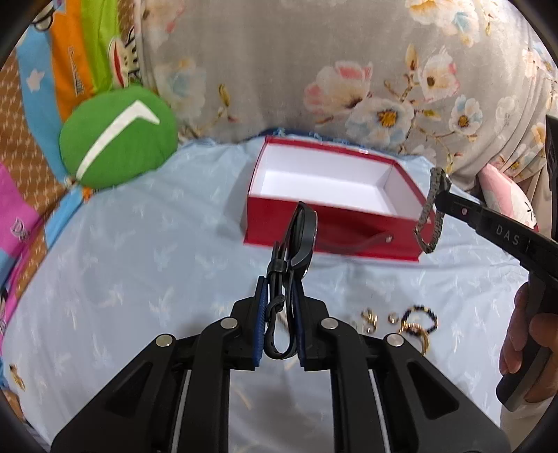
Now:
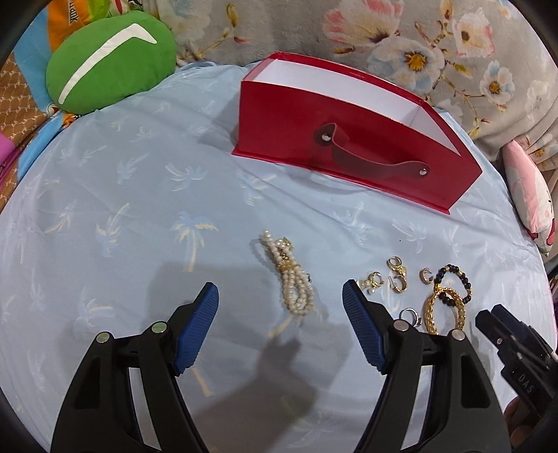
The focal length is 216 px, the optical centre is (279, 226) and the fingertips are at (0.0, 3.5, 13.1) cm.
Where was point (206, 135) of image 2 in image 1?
[220, 226]
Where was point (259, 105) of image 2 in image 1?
[260, 213]
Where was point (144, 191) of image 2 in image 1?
[182, 277]
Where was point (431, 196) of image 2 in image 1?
[402, 250]
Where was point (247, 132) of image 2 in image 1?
[253, 228]
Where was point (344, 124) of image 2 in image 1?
[324, 217]
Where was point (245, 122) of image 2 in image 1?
[252, 222]
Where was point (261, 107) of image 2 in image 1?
[262, 214]
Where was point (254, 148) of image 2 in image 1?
[259, 238]
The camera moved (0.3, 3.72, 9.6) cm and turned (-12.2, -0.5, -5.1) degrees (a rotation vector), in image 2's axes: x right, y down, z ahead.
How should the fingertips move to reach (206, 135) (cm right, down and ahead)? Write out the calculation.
Match in image 1: (220, 226)
Lens distortion: too large to triangulate
Depth by eye ~ 25.7 cm
Right of the camera ~ -9.6 cm
Down from the camera ~ -12.1 cm
From the fingertips = (right, down, depth) - fingertips = (-9.6, -12.1, 25.7) - (0.0, 3.5, 13.1) = (-9.6, -15.6, 12.6) cm
Between the fingers? no
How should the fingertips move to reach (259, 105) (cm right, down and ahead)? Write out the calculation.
Match in image 1: (260, 213)
Lens distortion: too large to triangulate
Depth by eye ~ 19.1 cm
Right of the camera ~ -1.9 cm
Down from the camera ~ -12.1 cm
From the fingertips = (right, down, depth) - fingertips = (-1.9, -12.1, 19.1) - (0.0, 3.5, 13.1) = (-1.9, -15.6, 6.0) cm
Between the fingers? no
